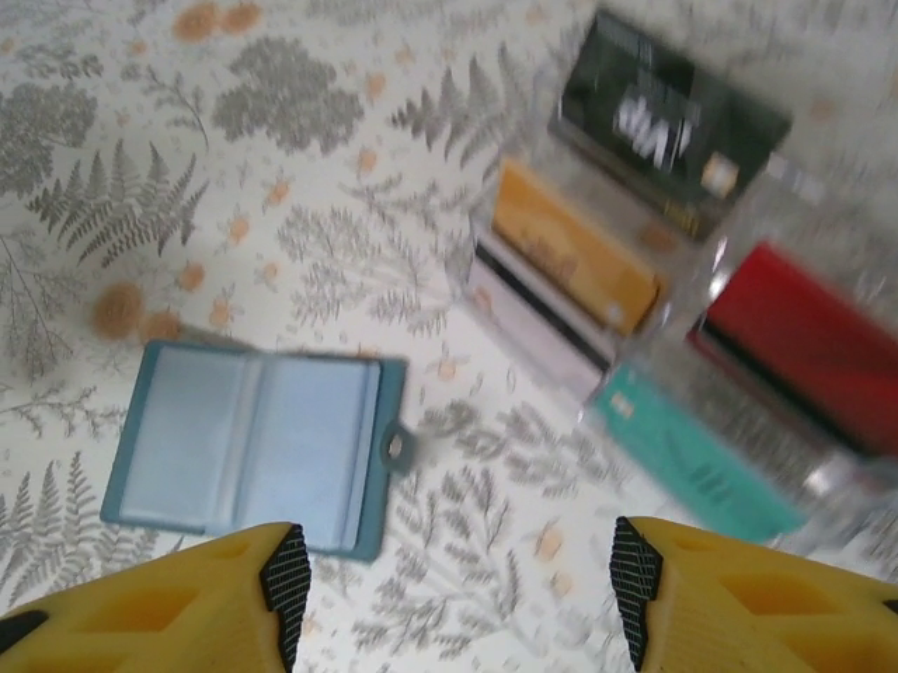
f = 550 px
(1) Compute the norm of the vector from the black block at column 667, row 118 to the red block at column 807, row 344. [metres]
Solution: 0.094 meters
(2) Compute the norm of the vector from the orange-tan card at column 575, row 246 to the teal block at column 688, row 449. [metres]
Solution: 0.094 meters
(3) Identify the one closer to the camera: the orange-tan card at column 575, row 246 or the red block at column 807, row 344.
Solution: the red block
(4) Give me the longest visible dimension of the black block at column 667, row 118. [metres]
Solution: 0.082 meters
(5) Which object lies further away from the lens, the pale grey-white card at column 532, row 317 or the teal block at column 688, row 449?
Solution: the pale grey-white card
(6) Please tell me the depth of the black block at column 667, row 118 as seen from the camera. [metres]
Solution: 0.201 meters
